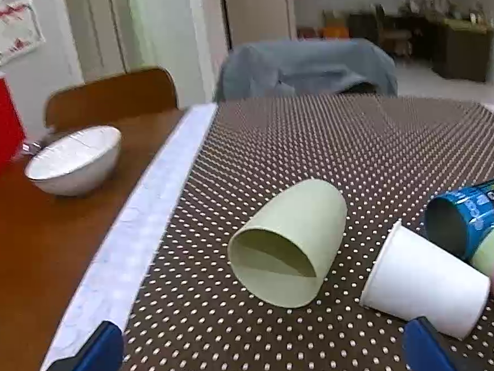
- the green cup seen at [282, 254] physical width: 7.0 cm
- depth at the white paper cup seen at [414, 279]: 21.8 cm
- the green cup seen at [282, 254] major axis length: 11.8 cm
- depth reading for the white bowl seen at [67, 156]: 51.5 cm
